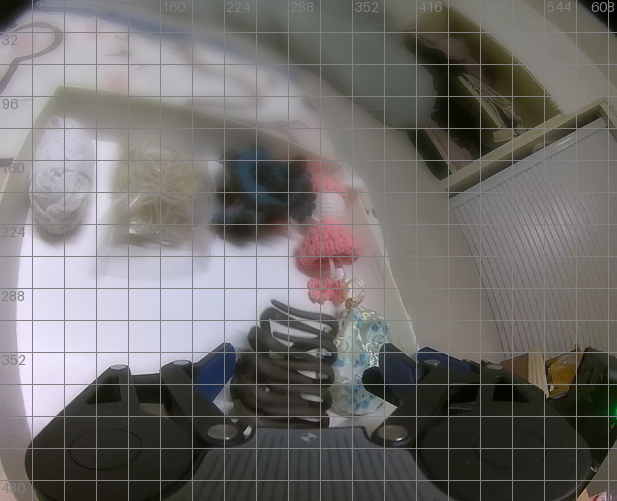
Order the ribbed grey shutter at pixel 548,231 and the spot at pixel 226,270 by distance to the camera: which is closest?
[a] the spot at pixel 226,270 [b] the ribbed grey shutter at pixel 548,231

a

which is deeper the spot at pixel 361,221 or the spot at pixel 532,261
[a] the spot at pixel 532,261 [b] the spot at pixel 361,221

a

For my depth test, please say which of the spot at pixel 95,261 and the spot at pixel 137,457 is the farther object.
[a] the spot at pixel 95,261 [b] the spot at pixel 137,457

a

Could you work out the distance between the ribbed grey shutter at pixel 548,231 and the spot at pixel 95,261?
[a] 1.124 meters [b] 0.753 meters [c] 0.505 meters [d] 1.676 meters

a

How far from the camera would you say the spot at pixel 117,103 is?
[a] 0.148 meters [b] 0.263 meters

a

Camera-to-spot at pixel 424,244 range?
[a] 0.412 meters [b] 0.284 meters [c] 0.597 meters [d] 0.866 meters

c

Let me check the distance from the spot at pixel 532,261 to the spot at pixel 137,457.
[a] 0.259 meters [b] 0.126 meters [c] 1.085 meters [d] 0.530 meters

c

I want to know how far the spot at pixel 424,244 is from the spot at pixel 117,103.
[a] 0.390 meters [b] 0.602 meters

b

